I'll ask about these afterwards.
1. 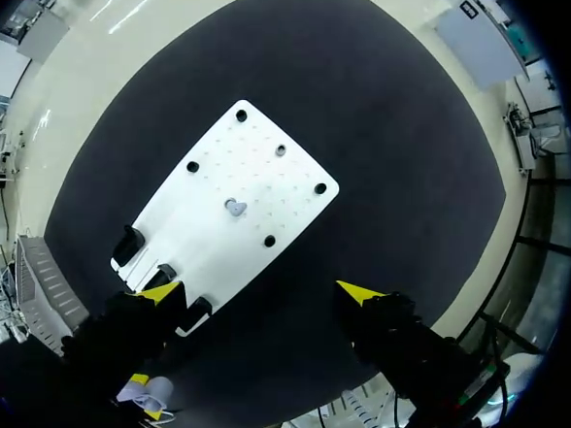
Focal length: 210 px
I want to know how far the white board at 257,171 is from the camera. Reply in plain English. Roughly 8.8 inches from the viewpoint.
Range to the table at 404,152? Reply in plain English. It's roughly 9.5 inches from the lens.
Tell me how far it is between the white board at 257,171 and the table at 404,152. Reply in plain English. 7.9 inches or so.
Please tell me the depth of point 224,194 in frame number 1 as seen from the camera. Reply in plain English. It's about 8.7 inches away.
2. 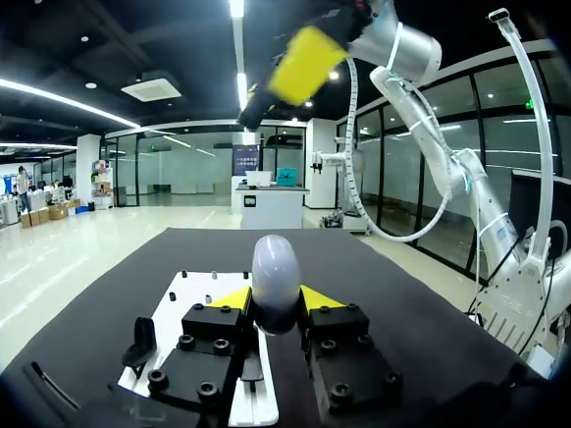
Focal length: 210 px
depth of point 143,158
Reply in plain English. 178.7 inches.
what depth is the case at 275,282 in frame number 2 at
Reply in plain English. I'd say 3.8 inches.
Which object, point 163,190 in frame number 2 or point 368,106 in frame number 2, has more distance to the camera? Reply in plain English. That would be point 163,190 in frame number 2.
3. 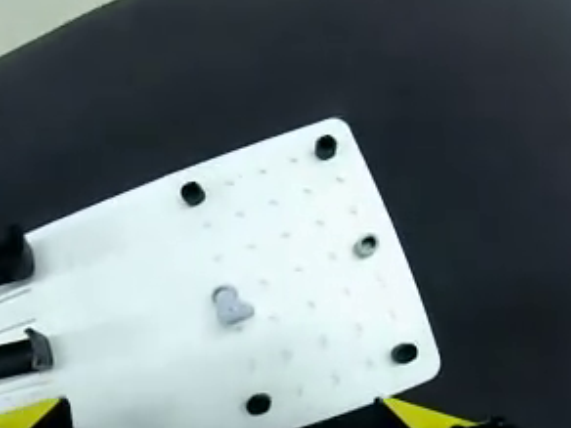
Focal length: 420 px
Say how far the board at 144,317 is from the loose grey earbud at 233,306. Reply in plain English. ~2.5 inches
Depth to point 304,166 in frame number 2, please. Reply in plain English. It's roughly 190.8 inches from the lens.
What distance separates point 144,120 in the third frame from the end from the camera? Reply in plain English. Maybe 8.2 inches.
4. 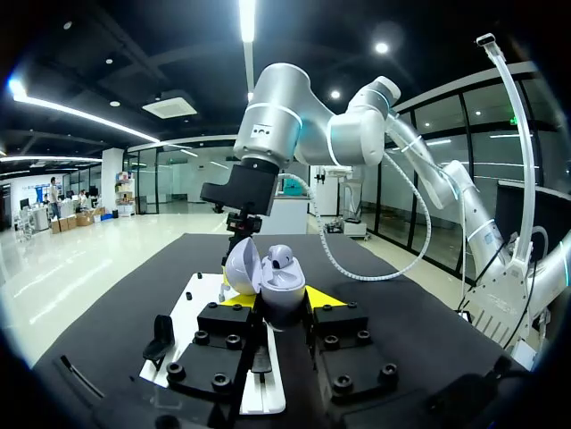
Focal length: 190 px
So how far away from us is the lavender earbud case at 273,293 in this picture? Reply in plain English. Around 4.1 inches.
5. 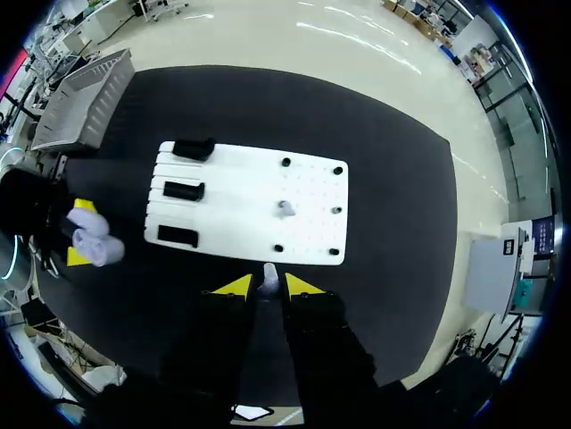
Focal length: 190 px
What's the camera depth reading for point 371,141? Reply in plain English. 11.8 inches from the camera.
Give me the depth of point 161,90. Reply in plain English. I'd estimate 10.5 inches.
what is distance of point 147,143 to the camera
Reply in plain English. It's about 9.9 inches away.
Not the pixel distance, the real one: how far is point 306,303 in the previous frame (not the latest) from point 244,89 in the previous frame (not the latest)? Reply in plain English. About 145.0 inches apart.
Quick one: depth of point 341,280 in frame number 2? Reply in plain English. 15.2 inches from the camera.
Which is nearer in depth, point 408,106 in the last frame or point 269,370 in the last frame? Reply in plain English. point 269,370 in the last frame
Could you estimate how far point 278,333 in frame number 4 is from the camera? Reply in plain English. Somewhere near 8.8 inches.
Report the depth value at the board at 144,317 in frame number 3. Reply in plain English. It's about 8.5 inches away.
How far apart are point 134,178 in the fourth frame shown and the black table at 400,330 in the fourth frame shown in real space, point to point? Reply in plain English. It's about 267.9 inches.
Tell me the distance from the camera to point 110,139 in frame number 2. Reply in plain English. That's 168.7 inches.
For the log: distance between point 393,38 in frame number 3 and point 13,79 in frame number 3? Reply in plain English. I get 12.0 inches.
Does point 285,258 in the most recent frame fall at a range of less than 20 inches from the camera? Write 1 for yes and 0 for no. 1
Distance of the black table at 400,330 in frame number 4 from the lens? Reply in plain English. The camera is 8.1 inches from the black table at 400,330 in frame number 4.
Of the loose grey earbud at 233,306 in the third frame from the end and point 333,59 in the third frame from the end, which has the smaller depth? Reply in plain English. The closer one is the loose grey earbud at 233,306 in the third frame from the end.
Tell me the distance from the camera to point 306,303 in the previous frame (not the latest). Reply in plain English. Approximately 4.3 inches.
